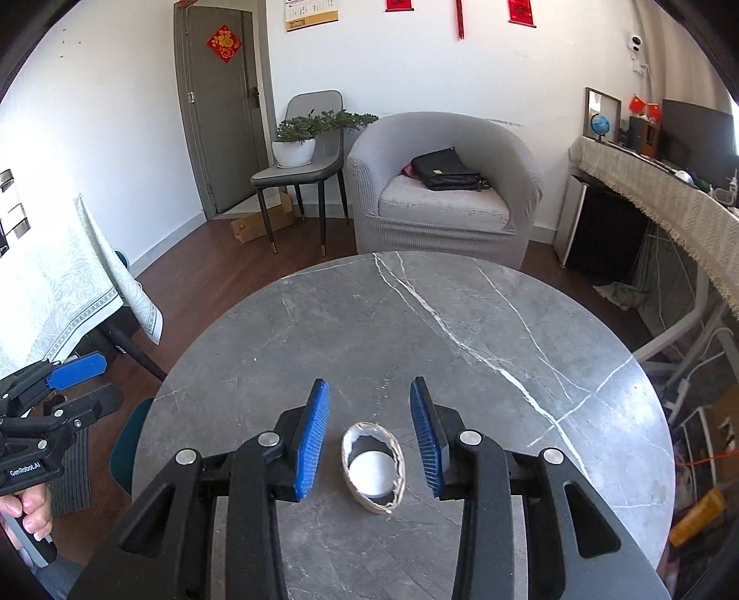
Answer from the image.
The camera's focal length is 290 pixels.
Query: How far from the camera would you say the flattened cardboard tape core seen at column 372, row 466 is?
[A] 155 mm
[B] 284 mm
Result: A
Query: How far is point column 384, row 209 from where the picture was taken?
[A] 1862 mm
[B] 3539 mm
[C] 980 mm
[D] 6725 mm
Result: C
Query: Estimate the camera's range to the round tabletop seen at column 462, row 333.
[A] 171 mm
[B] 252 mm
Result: B
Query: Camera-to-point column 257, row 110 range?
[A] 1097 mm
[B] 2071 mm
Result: B
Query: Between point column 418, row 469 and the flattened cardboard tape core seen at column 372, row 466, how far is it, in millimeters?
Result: 32 mm
